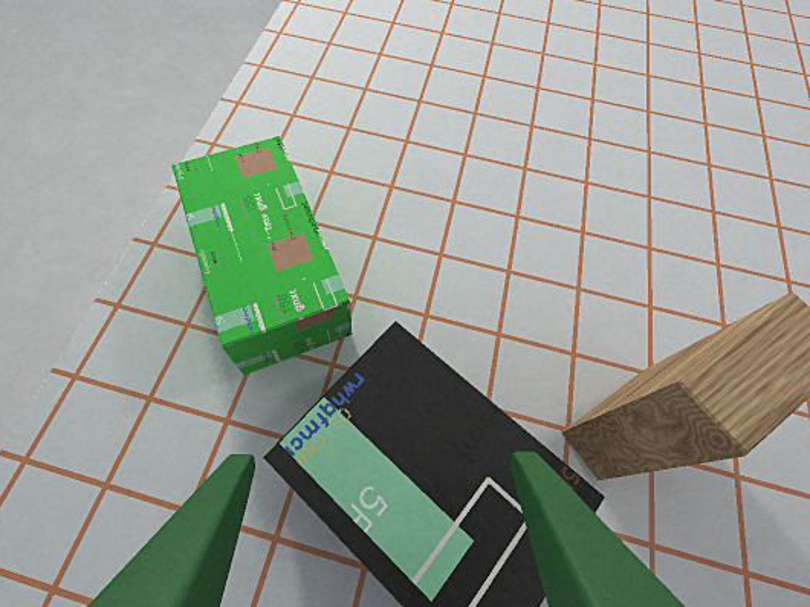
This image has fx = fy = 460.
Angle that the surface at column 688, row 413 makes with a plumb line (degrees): 0
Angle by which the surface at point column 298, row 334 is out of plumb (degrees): 0
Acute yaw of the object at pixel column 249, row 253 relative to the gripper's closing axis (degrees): 68
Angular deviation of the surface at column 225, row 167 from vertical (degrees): 90
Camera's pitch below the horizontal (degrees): 65
